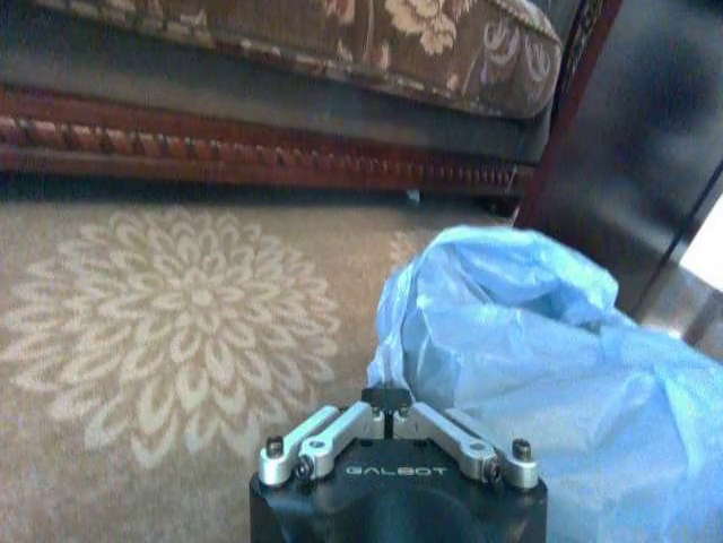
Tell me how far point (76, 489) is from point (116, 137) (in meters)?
0.382

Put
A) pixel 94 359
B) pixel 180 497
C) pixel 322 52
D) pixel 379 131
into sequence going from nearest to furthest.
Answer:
pixel 180 497 < pixel 94 359 < pixel 322 52 < pixel 379 131

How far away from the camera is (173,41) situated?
0.495 meters

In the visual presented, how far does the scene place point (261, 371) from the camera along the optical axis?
1.663ft

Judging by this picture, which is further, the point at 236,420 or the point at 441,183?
the point at 441,183

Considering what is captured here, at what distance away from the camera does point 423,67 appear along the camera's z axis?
2.307 feet

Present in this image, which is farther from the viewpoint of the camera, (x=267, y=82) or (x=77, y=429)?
(x=267, y=82)

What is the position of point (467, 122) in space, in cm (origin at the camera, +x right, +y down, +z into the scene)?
(26.3, -30.1, 96.5)

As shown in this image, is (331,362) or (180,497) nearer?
(180,497)

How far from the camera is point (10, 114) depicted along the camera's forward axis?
1.563 feet

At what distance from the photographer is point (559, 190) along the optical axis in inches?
24.73

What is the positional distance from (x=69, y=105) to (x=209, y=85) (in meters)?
0.188

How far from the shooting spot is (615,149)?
66.3 cm

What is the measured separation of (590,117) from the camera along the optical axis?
579mm

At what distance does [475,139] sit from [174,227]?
2.538 feet

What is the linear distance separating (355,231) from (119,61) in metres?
0.504

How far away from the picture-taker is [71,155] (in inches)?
20.79

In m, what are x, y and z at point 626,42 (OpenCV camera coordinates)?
(0.384, -0.259, 0.542)

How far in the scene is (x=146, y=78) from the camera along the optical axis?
1.784ft

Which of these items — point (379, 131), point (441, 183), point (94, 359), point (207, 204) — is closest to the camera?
point (94, 359)

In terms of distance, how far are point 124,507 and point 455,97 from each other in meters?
0.762

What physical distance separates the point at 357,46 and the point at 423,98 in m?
0.206

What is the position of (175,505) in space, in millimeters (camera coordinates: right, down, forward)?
(-190, 170, 362)
